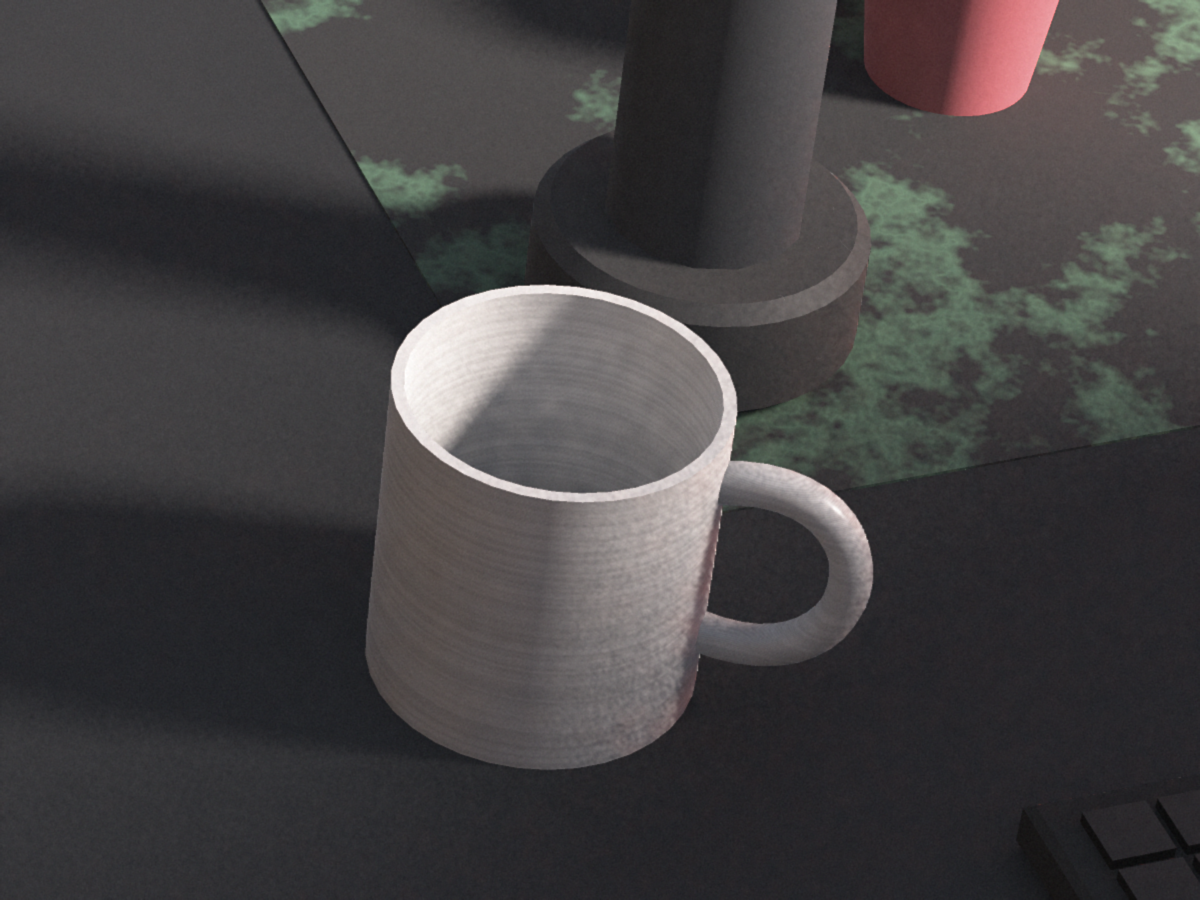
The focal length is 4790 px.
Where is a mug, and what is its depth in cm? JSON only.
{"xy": [565, 578], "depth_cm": 105.8}
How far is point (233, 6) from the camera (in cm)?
132.1
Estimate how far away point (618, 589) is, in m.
1.064
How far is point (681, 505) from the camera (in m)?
1.059
